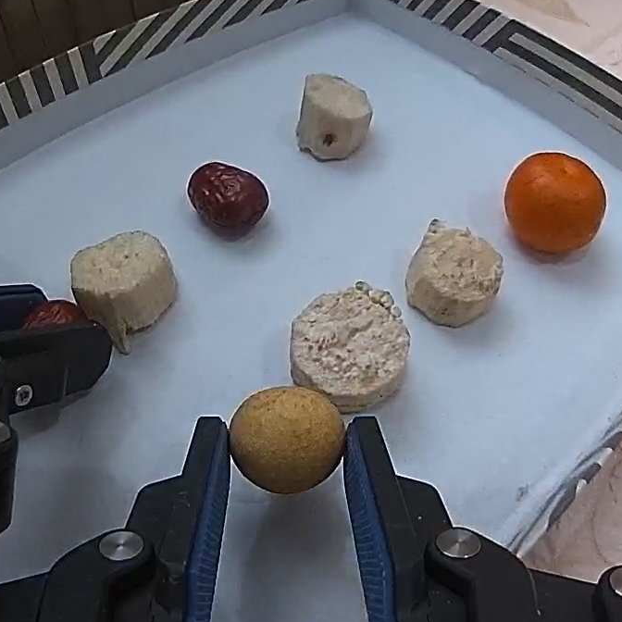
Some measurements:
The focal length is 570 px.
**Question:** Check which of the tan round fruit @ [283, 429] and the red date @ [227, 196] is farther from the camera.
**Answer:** red date

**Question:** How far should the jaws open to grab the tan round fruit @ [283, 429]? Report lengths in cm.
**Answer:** 2.4

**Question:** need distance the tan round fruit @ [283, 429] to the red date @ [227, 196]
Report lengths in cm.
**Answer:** 8.6

